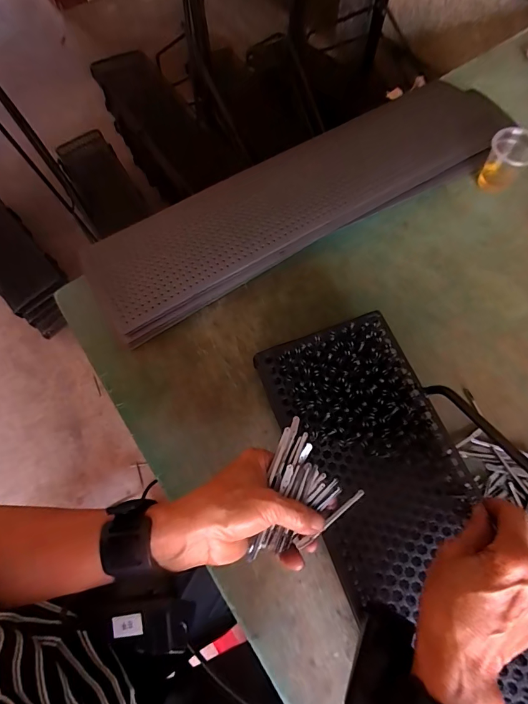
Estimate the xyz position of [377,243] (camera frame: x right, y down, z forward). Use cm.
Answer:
(15.7, -15.0, 51.1)

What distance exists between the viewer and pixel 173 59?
2.983 feet

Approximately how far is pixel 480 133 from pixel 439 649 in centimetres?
60.9

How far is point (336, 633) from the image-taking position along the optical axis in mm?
350

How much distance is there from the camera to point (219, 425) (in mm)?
416

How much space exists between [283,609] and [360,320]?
11.70 inches

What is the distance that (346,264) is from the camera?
50.2 cm

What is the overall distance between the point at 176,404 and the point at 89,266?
0.221 metres

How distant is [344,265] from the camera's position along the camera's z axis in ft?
1.646

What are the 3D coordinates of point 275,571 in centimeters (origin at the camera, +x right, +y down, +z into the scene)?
(1.1, 21.6, 36.7)

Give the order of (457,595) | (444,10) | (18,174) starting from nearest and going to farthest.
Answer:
(457,595) → (444,10) → (18,174)

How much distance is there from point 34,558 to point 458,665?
0.934 ft

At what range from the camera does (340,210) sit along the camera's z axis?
1.614ft

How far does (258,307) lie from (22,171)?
1365 mm

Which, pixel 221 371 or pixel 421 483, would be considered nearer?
pixel 421 483

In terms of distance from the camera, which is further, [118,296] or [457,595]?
[118,296]

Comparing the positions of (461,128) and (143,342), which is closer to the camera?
(143,342)

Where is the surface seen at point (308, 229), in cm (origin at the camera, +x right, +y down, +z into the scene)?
(5.8, -16.0, 48.6)

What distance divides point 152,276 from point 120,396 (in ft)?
0.486

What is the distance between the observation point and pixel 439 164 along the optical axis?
51.3 cm

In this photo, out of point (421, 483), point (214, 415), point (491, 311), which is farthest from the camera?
point (491, 311)

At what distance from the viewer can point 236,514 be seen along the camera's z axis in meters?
0.257

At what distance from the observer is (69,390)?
3.377 feet
